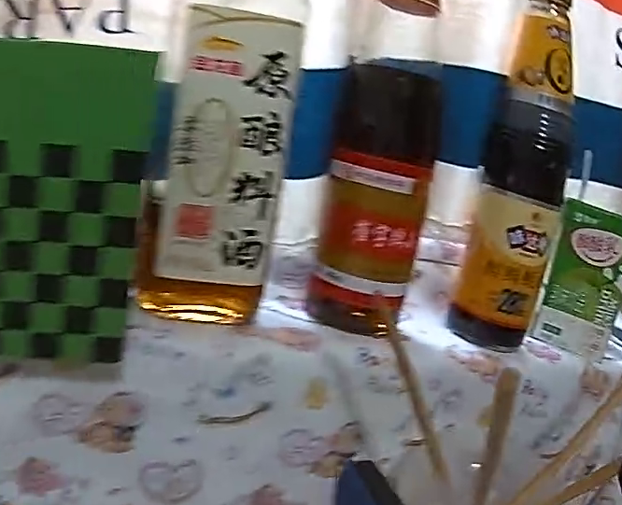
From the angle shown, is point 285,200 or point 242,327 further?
point 285,200

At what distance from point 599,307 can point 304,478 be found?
0.845 ft

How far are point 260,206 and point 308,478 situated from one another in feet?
0.51

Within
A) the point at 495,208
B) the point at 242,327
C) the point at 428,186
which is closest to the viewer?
the point at 242,327

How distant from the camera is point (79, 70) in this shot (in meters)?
0.19

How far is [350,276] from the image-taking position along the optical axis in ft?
1.08

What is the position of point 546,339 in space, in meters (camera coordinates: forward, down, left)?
(0.417, 0.060, -0.187)

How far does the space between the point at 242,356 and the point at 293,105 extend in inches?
5.03

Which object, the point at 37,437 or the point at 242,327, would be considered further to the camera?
the point at 242,327

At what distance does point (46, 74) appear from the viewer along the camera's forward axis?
0.19m

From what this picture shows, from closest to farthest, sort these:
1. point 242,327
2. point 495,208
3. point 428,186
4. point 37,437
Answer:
point 37,437, point 242,327, point 428,186, point 495,208

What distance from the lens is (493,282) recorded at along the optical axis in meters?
0.36

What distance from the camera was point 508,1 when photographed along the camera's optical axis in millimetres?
339

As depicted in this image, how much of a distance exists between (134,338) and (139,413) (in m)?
0.04

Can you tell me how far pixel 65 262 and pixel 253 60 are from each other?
0.439 ft

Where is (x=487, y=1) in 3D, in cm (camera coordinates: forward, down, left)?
(33.9, -16.1, -12.4)

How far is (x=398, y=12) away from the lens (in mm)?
313

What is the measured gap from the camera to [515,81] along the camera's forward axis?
0.35 meters

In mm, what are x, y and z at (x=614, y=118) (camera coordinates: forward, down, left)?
(423, -113, -259)

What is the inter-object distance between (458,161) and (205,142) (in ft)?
0.58

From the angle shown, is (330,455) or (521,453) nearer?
(330,455)

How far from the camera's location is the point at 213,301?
29.8 cm

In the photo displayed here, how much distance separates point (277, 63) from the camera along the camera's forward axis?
27.4 centimetres
